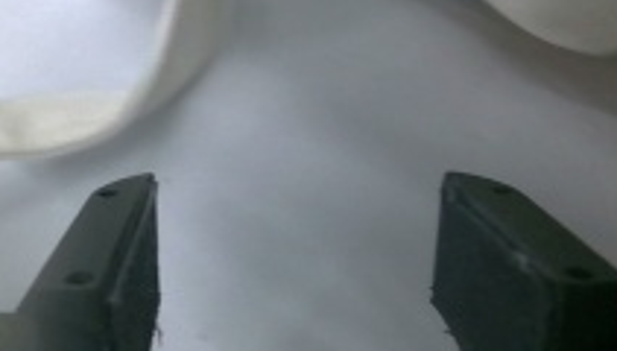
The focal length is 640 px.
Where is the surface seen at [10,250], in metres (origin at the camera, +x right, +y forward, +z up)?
(-0.070, 0.143, -0.018)

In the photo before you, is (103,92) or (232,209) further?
(103,92)

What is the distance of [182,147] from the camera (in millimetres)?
159

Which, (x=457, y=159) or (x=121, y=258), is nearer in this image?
(x=121, y=258)

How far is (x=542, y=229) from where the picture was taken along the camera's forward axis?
87 millimetres

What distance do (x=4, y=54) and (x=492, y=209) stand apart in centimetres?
15.6

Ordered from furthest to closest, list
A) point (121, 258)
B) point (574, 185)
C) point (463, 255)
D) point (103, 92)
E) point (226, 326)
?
point (103, 92) > point (574, 185) > point (226, 326) > point (463, 255) > point (121, 258)

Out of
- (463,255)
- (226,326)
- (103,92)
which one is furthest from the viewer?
(103,92)

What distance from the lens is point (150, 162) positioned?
0.516 ft

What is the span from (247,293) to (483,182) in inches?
2.25

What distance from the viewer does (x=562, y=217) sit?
14.6 centimetres

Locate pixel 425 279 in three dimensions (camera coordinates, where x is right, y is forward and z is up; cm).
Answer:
(2.4, 13.6, -2.2)

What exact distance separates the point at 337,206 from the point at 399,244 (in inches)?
0.65

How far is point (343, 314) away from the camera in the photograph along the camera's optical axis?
5.20 inches

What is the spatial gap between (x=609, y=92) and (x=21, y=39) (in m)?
0.166

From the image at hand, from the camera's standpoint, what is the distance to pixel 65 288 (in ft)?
0.216

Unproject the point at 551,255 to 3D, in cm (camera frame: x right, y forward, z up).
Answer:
(2.9, 8.0, -1.0)

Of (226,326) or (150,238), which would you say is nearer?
(150,238)

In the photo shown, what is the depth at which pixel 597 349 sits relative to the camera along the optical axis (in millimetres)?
76

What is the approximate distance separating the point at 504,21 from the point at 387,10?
0.032 meters

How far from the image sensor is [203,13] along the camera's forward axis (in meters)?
0.173

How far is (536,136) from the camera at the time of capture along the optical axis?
160 mm

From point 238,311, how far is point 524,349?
0.067 m
